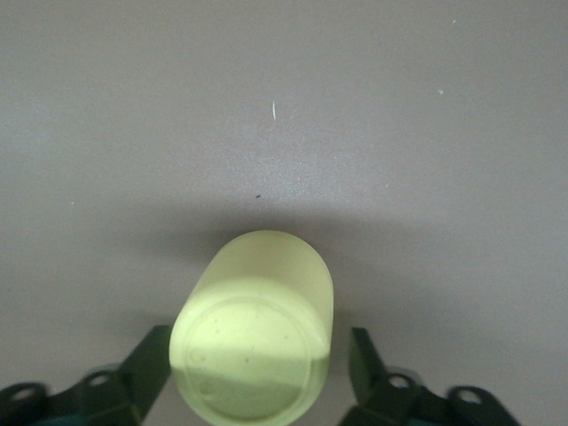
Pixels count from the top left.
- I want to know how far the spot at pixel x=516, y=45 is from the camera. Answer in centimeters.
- The depth of the spot at pixel x=516, y=45 is 19.0 centimeters.
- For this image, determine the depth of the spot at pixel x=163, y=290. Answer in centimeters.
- The spot at pixel x=163, y=290 appears at a camera distance of 20.0 centimeters.
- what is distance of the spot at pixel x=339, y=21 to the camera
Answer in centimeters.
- The camera is separated from the spot at pixel x=339, y=21 by 19.2 centimeters.
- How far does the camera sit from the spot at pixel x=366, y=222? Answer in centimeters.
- The distance from the camera to the spot at pixel x=366, y=222 is 19.6 centimeters.
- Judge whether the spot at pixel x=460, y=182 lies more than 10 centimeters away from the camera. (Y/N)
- Y
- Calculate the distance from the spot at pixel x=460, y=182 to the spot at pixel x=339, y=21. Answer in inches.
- The straight-line distance between the spot at pixel x=460, y=182 and the spot at pixel x=339, y=21 is 4.5 inches.
